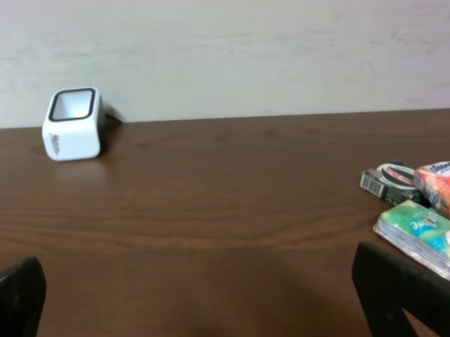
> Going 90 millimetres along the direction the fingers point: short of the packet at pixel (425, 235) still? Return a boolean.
true
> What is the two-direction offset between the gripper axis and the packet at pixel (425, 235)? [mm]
It's 214 millimetres to the right and 100 millimetres down in the gripper's frame.
